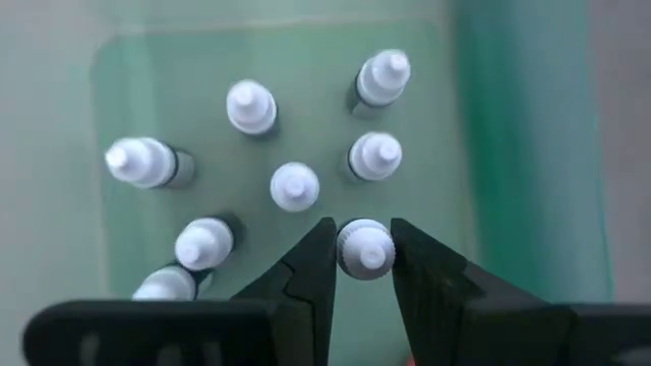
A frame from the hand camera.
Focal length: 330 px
Would the horizontal pixel coordinate of the centre be smaller than that of the small white-capped bottle at pixel (145, 164)?
no
To increase the gap between the white cap at pixel (295, 181) and the small white-capped bottle at pixel (145, 164) by moving only the white cap at pixel (295, 181), do I sweep it right or left in the image?
right
